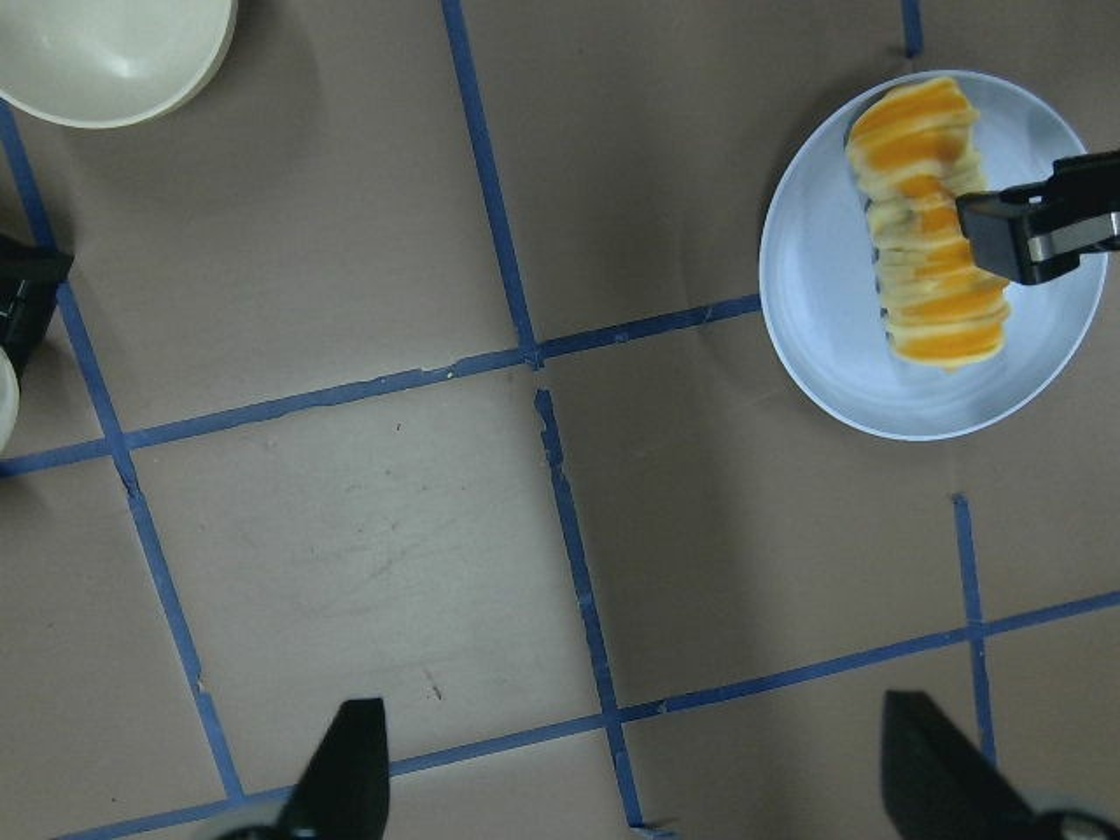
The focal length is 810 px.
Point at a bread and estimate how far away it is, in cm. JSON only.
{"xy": [928, 230], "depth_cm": 42.3}
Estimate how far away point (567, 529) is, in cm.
48.9
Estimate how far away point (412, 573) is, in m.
0.487
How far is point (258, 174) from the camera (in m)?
0.435
